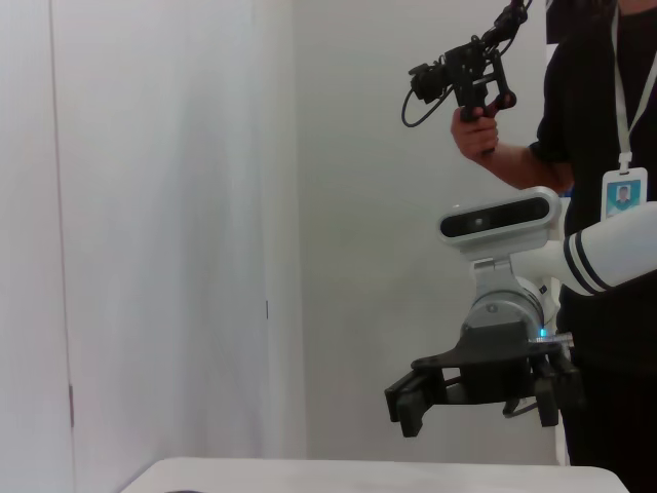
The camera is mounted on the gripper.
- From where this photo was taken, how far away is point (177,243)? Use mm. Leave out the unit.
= 920
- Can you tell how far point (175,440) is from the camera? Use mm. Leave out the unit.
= 895
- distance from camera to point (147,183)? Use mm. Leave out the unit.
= 834
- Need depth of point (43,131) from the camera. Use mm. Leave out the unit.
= 617
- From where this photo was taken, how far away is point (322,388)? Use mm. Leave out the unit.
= 1838
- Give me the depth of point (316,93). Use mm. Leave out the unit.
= 1812
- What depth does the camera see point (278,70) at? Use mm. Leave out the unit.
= 1596
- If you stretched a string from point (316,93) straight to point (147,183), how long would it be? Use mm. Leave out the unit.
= 1065
